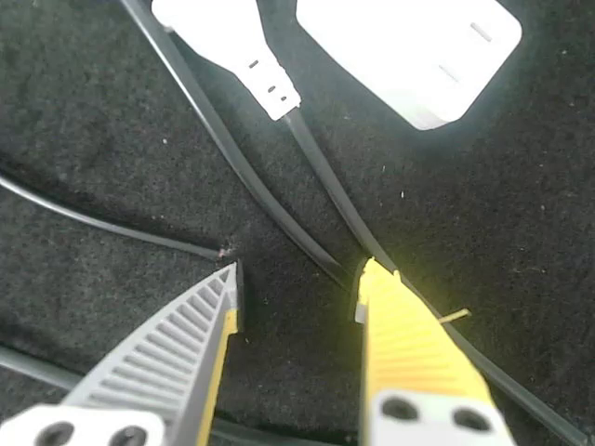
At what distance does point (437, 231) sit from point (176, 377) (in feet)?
0.27

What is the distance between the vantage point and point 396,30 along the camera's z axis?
9.4cm

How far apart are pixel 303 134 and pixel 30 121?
70 millimetres

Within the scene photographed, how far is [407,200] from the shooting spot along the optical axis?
122 mm

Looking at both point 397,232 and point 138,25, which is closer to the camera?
point 138,25

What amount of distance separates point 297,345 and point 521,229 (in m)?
0.07

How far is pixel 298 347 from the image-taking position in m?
0.12

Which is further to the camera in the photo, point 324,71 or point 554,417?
point 554,417

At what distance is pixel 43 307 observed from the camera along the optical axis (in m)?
0.12

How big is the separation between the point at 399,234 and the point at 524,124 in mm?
48

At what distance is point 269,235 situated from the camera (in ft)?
0.39

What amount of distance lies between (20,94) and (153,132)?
33 millimetres

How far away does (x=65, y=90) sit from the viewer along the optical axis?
10.7 cm

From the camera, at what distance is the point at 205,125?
110 mm

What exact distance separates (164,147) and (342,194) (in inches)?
1.96

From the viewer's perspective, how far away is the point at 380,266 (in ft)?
0.39

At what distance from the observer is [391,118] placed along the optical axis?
0.12 metres

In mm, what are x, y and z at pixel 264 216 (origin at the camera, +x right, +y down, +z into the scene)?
(-6, 0, 118)

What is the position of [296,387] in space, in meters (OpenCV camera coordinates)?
(0.003, 0.052, 0.128)

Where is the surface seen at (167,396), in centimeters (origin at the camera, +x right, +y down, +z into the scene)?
(-2.2, 3.4, 8.0)
